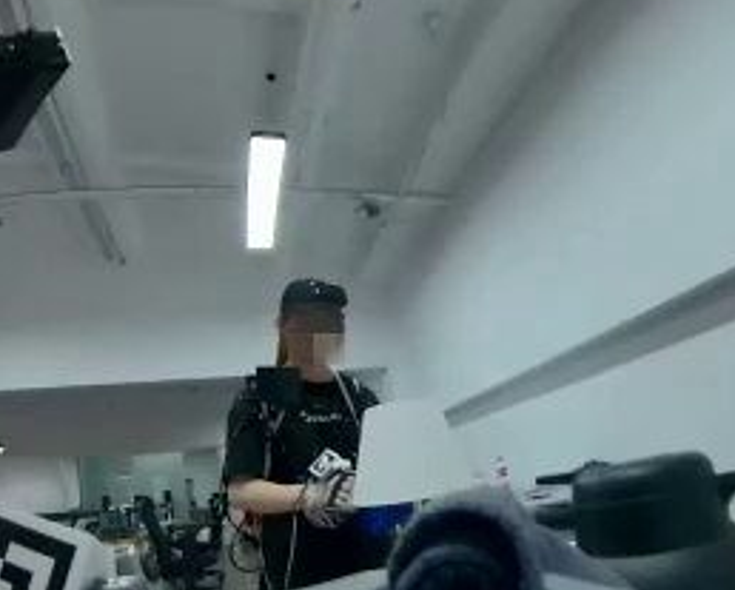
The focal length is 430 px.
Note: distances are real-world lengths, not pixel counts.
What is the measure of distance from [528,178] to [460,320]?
1.257 m

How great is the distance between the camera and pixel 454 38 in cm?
245.4

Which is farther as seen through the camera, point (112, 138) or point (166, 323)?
point (166, 323)

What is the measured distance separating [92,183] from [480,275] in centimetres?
313.1

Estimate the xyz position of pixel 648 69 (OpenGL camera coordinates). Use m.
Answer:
(1.212, 1.081, -1.613)

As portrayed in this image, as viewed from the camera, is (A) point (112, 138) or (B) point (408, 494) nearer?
(B) point (408, 494)

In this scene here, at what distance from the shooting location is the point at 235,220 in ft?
13.172

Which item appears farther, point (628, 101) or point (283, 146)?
point (283, 146)

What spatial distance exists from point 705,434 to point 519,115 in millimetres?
2162

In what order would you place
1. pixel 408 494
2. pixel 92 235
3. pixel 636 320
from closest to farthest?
pixel 408 494
pixel 636 320
pixel 92 235

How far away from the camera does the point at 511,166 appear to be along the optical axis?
267.3 centimetres

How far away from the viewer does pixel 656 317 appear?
168.9cm

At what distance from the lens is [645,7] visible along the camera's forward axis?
1.596 meters

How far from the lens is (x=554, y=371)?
2398 millimetres

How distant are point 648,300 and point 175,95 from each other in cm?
311.8

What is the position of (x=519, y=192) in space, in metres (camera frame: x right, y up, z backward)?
(0.935, 0.667, -2.581)

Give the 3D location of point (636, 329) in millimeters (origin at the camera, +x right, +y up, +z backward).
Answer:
(1282, -137, -1795)

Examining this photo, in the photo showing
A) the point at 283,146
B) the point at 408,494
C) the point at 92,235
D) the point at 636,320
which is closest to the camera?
the point at 408,494

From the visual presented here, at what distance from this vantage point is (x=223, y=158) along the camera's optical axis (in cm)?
340.9

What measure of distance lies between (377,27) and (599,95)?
1326mm

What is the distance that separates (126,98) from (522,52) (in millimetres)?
2540

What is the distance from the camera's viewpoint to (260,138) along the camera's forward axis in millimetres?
2462

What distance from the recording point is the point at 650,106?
161.4 cm
